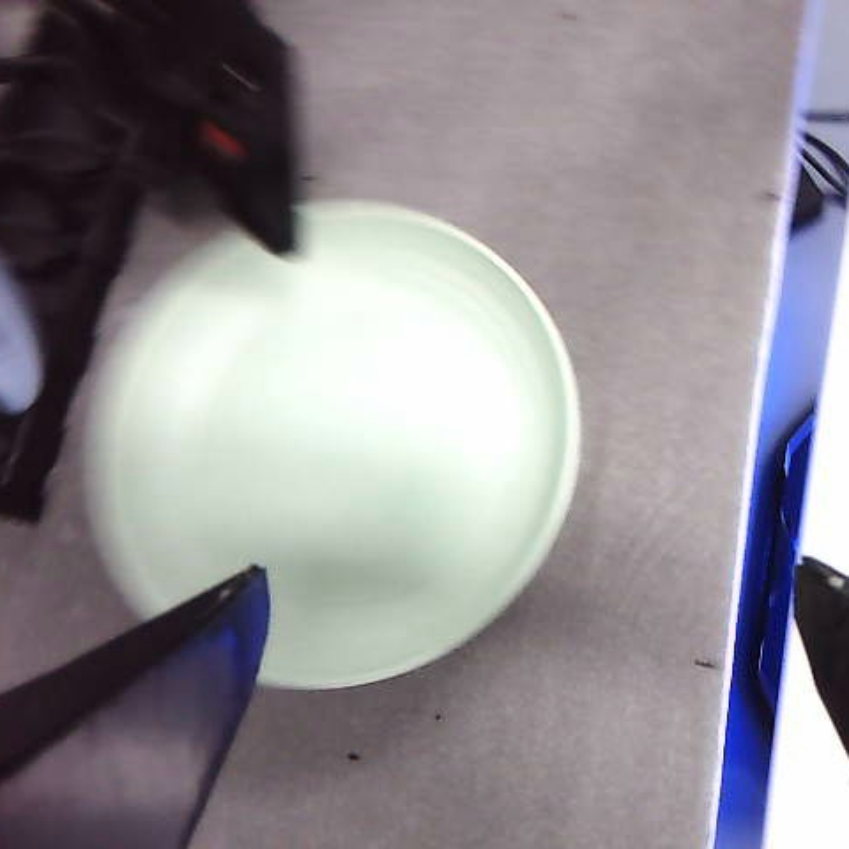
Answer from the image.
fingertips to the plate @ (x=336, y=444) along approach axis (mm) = 222
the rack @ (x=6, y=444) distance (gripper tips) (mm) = 401
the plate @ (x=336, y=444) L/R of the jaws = left
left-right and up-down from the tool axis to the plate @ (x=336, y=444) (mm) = left: 87, then down: 60
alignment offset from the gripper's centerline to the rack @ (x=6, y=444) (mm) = left: 273, then down: 84
